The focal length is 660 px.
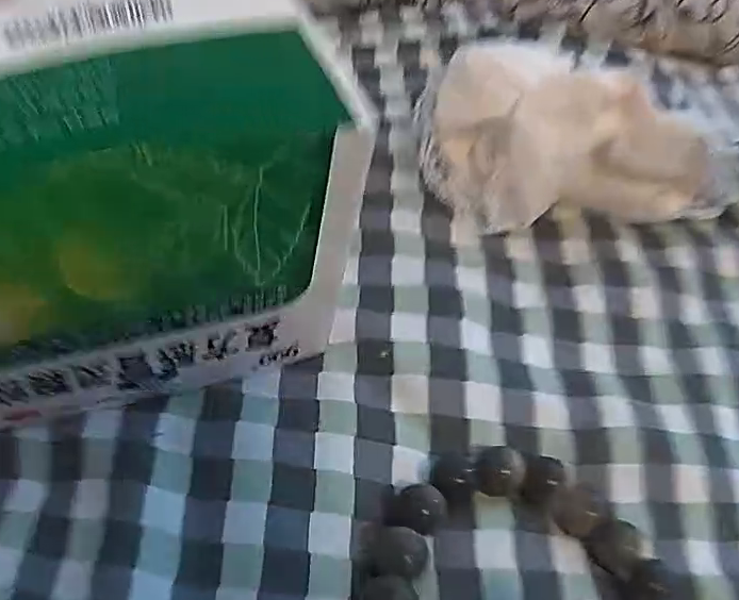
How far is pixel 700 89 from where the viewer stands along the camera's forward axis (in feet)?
0.929

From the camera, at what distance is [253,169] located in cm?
11.2

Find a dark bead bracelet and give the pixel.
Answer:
(409, 598)

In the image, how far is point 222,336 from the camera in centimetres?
14.4

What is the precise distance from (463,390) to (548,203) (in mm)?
71

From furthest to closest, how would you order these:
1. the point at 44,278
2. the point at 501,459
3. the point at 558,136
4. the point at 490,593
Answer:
the point at 558,136, the point at 501,459, the point at 490,593, the point at 44,278

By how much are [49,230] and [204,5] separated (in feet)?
0.206

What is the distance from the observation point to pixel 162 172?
0.342 ft

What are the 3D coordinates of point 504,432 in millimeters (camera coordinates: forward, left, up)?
(157, -34, -32)

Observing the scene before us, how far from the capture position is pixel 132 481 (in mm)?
136

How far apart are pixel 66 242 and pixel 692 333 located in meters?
0.171

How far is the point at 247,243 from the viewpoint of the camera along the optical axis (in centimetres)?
12.4

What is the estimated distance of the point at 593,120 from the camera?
0.625 feet

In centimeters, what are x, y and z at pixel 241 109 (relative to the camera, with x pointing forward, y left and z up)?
(11.1, 2.1, 3.4)

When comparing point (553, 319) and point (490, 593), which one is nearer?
point (490, 593)

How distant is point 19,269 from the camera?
0.103 m

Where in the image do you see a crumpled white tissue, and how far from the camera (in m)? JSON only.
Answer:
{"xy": [558, 140], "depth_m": 0.190}

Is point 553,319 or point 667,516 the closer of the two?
point 667,516

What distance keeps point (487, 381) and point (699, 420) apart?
0.205 feet
